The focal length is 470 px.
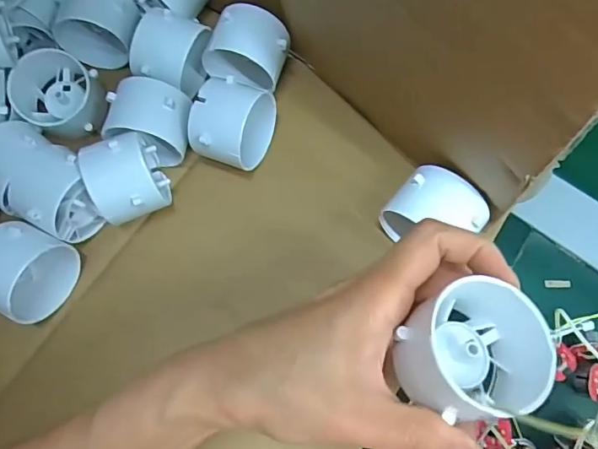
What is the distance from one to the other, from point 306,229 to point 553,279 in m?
0.152

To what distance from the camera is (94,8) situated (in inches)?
12.08

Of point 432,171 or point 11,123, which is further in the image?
point 11,123

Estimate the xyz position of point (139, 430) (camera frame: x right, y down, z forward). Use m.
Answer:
(-0.063, 0.081, 0.188)

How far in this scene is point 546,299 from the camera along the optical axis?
0.924 ft

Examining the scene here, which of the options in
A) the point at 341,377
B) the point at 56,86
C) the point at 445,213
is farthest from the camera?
the point at 56,86

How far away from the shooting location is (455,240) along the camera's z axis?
0.602 ft

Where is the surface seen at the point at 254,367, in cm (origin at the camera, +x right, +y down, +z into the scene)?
(-1.7, 5.3, 17.7)

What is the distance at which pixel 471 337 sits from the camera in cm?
19.6

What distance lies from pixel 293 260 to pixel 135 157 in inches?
4.27

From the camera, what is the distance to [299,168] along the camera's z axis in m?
0.306

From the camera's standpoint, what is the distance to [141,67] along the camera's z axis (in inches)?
11.48

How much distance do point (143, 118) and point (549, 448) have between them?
0.287 m

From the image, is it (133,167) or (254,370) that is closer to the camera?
(254,370)

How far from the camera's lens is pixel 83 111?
0.306 m

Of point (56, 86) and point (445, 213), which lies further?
point (56, 86)

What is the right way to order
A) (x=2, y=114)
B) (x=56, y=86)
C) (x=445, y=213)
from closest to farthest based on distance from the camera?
(x=445, y=213) < (x=2, y=114) < (x=56, y=86)

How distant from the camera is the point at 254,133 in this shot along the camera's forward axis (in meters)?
0.284

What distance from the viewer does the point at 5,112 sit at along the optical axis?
0.938 feet

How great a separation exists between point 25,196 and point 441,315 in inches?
9.06

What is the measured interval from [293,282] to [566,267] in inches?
6.58

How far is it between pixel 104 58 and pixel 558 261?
33.0cm

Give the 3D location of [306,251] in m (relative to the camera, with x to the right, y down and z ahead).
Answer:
(0.005, 0.016, 0.288)
